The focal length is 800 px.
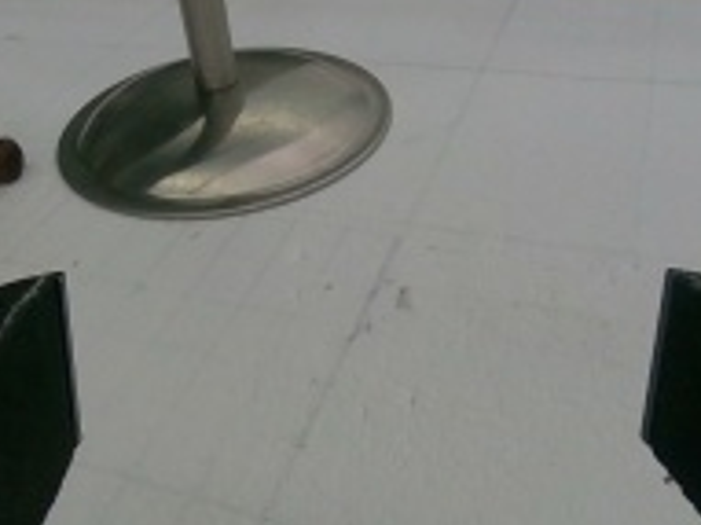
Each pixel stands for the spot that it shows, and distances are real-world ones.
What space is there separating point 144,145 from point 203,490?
0.574ft

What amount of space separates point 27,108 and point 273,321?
211 mm

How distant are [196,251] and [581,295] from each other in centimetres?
13.0

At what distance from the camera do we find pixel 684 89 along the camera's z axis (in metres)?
0.348

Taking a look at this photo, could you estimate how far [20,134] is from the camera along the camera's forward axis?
362 mm

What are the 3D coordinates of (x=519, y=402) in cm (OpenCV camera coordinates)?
(4.5, 3.8, 22.0)

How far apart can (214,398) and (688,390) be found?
0.492 ft

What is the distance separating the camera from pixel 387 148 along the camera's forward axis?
0.328 m

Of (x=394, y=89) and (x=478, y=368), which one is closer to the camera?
(x=478, y=368)

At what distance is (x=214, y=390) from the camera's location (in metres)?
0.228

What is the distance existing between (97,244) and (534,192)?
0.526 ft

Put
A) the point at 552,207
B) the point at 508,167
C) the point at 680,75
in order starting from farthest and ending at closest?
the point at 680,75
the point at 508,167
the point at 552,207

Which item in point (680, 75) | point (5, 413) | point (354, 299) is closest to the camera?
point (5, 413)

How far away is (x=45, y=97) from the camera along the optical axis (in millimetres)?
390

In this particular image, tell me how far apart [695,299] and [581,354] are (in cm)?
13.7

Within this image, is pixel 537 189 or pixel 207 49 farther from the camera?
pixel 207 49

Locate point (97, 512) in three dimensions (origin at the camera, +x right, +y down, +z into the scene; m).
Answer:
(-0.065, 0.064, 0.197)

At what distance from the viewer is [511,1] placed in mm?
439

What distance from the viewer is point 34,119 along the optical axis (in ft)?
1.220

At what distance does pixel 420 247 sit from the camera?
275 millimetres

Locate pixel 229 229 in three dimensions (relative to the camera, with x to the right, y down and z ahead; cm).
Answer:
(-4.5, -1.2, 29.1)

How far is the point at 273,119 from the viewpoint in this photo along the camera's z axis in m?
0.334

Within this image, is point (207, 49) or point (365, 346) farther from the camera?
point (207, 49)
